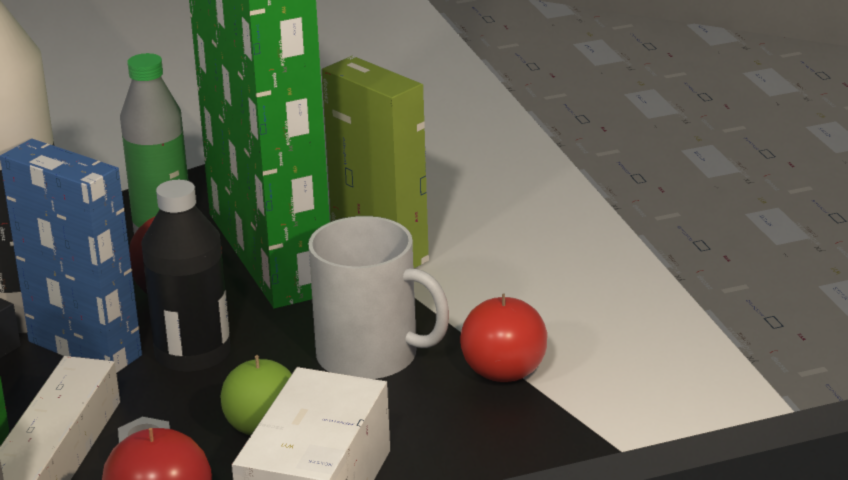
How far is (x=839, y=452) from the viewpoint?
785 mm

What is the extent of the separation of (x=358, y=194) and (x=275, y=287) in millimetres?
116

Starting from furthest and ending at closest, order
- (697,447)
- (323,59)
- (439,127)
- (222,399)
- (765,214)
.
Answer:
(765,214), (323,59), (439,127), (222,399), (697,447)

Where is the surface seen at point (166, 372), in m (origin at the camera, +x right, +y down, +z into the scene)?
(-0.209, 0.108, 1.549)

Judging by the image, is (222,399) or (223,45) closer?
(222,399)

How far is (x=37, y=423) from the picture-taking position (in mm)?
1423

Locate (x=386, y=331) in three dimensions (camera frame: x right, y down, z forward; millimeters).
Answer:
(-30, 73, 1514)

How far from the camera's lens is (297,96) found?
154.2cm

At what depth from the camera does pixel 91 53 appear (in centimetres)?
210.5

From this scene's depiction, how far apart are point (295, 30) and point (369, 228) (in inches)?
6.76

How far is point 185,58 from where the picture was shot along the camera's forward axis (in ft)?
6.844

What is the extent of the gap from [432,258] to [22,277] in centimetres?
36.4

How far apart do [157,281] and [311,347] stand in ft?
0.476

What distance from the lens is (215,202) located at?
5.716 feet

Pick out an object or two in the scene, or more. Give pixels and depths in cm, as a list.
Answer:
- box (71, 252): 150.6 cm
- bottle (150, 136): 167.3 cm

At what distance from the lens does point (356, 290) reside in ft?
4.888

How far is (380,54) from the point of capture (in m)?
2.080

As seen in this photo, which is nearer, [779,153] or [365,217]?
[365,217]
